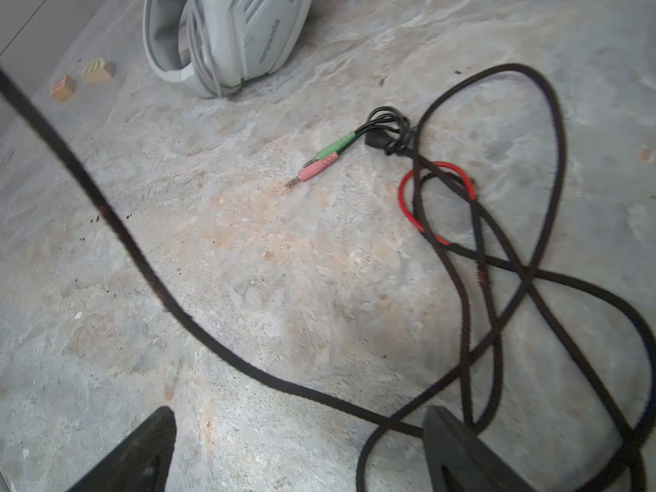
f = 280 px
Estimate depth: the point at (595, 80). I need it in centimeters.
21.3
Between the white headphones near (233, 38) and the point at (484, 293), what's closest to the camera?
point at (484, 293)
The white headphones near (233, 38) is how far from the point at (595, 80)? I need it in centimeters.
26.7
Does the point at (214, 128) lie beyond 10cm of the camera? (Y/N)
Y
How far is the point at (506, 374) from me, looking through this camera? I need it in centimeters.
15.7
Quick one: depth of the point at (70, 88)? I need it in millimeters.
404
